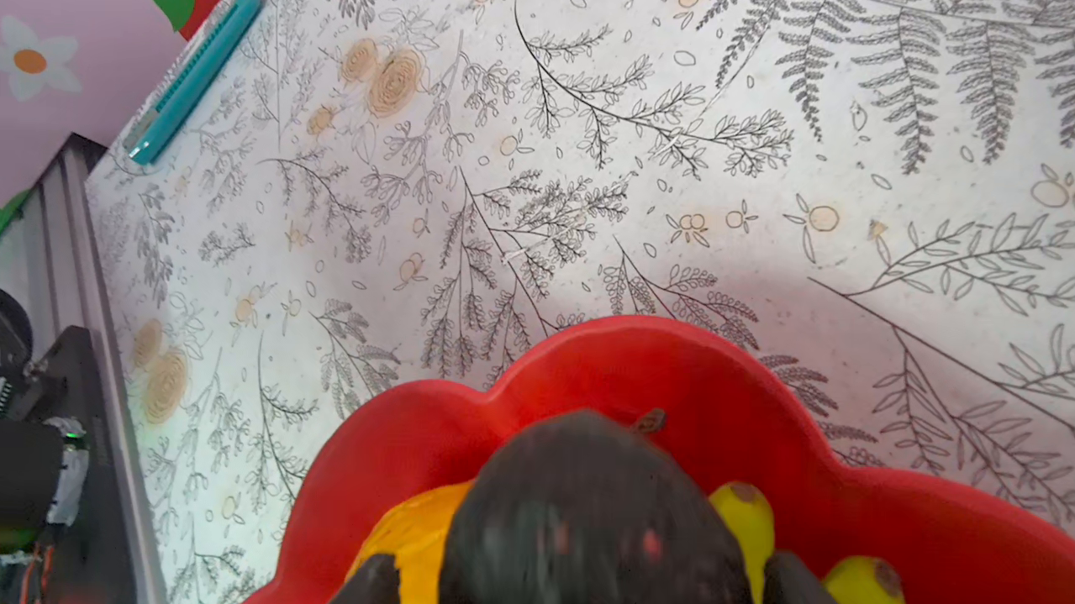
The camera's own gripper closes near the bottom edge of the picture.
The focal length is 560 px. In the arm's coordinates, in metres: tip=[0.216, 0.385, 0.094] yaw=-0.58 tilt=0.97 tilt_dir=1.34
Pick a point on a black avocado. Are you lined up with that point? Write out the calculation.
Black avocado: pixel (595, 587)
Where the gripper would land if it went straight down: (582, 591)
Offset right in the image: about 0.009 m
Offset up in the image: about 0.002 m
Image right, in the arm's axes = (cos(yaw), sin(yaw)) = (cos(-0.58), sin(-0.58)) = (0.836, -0.548)
Image up, in the arm's axes = (-sin(yaw), cos(yaw)) = (0.548, 0.836)
Move = offset right * image right + offset up * image up = 0.009 * (0.836, -0.548) + 0.002 * (0.548, 0.836) = (0.009, -0.003) m
Target = tip + move = (0.216, 0.385) + (0.009, -0.003) = (0.225, 0.382) m
Length of the move = sqrt(0.009^2 + (-0.003)^2) = 0.009 m
Lined up (within 0.02 m)? 0.009 < 0.02, so yes
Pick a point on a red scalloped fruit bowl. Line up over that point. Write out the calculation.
Red scalloped fruit bowl: pixel (1007, 562)
Where the gripper would land if it went straight down: (582, 591)
Offset right in the image: about 0.066 m
Offset up in the image: about 0.006 m
Image right, in the arm's axes = (cos(yaw), sin(yaw)) = (cos(-0.58), sin(-0.58)) = (0.836, -0.548)
Image up, in the arm's axes = (-sin(yaw), cos(yaw)) = (0.548, 0.836)
Move = offset right * image right + offset up * image up = 0.066 * (0.836, -0.548) + 0.006 * (0.548, 0.836) = (0.058, -0.031) m
Target = tip + move = (0.216, 0.385) + (0.058, -0.031) = (0.274, 0.354) m
Length of the move = sqrt(0.058^2 + (-0.031)^2) = 0.066 m
Lined up before the move (within 0.02 m)? 0.066 >= 0.02, so no
